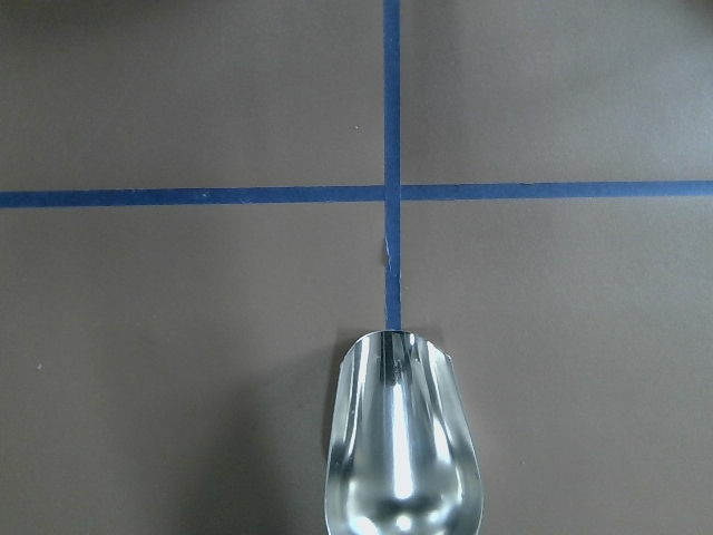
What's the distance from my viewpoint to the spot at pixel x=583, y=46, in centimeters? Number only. 33
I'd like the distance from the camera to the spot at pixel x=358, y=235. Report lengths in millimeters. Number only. 333
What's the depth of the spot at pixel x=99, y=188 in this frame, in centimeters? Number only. 32
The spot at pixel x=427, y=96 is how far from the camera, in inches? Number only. 13
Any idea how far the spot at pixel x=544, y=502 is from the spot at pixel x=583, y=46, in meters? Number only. 0.31
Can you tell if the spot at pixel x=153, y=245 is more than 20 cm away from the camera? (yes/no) yes
